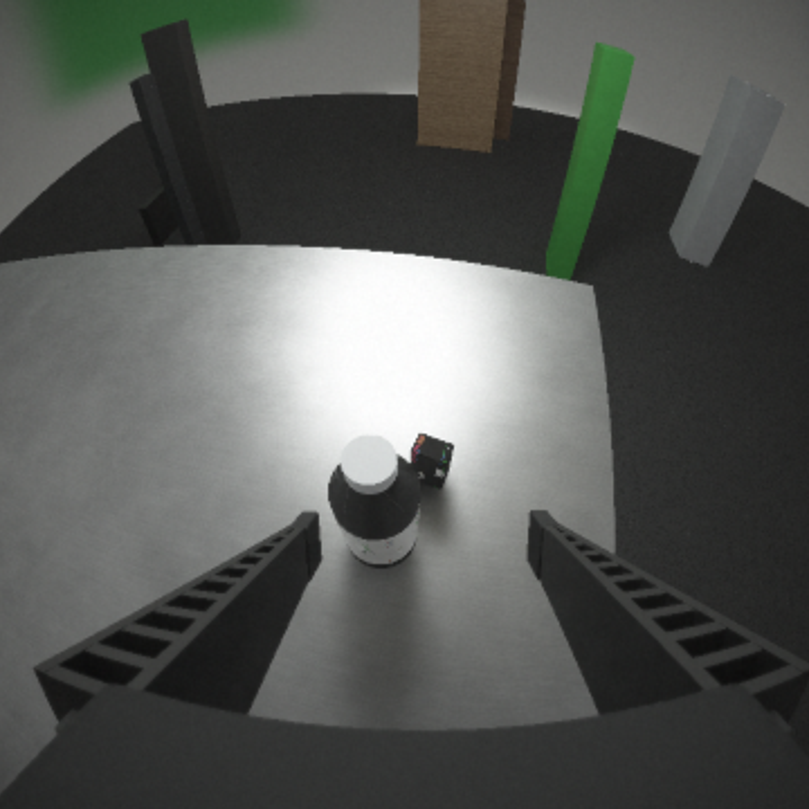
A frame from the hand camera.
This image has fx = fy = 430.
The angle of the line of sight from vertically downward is 34°.
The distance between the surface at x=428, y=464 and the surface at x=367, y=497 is 10.6 cm.
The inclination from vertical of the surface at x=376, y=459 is 90°.
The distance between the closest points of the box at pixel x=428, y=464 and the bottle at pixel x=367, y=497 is 2.7 cm.
